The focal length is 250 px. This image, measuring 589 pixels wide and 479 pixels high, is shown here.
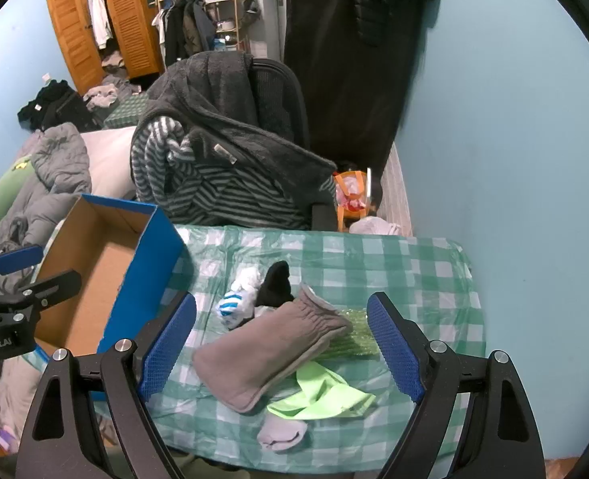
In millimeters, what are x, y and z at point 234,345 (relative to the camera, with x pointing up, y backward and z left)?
(-126, -270, 70)

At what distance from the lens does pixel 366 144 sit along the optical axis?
1044 mm

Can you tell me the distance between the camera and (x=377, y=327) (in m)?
0.10

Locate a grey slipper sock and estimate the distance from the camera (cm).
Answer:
[268, 352], 26.4 cm

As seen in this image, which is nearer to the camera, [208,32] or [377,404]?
[377,404]

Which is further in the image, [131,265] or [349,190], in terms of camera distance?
[349,190]

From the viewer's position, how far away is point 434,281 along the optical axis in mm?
378

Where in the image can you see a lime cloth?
[324,395]

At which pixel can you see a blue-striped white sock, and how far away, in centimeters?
(236, 303), 31.6 centimeters

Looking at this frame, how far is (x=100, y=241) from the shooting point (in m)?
0.41

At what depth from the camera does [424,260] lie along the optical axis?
1.311ft

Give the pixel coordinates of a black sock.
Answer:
(276, 285)

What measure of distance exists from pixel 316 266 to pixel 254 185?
290 mm

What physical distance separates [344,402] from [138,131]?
0.65 meters

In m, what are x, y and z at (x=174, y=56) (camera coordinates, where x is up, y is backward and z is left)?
(1.573, -1.519, 1.021)

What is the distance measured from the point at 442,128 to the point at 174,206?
0.76 metres

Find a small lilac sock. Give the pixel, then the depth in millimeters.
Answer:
[282, 434], 236 millimeters

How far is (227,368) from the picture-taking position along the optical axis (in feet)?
0.89

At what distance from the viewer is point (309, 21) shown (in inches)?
24.23

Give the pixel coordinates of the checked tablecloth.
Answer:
(413, 275)

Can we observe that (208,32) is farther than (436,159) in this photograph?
Yes

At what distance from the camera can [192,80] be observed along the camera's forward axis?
450 millimetres

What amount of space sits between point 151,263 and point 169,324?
0.955 ft
